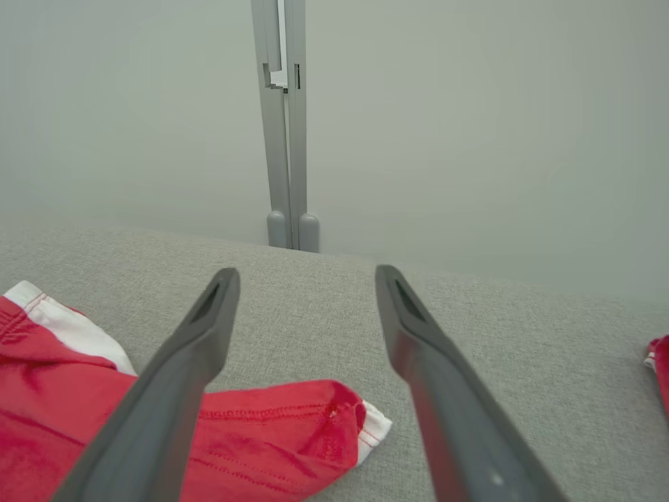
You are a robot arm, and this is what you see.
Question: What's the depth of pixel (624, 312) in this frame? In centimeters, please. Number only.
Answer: 32

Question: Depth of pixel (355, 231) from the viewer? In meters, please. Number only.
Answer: 0.68

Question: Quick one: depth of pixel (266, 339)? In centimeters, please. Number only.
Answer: 25

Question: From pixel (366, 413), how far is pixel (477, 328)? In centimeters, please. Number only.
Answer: 13

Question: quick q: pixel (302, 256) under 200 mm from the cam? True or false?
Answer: false

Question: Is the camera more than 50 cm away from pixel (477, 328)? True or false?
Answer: false

